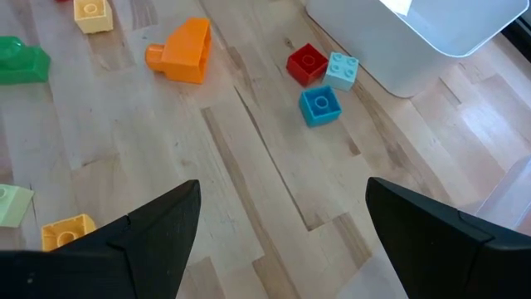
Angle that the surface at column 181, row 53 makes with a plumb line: 90°
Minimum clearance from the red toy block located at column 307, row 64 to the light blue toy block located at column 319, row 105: 0.5 inches
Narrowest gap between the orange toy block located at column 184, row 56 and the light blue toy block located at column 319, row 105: 4.0 inches
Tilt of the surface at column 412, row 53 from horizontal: 84°
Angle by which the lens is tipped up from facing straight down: 21°
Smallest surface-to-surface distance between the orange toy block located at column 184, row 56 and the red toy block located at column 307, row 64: 3.3 inches
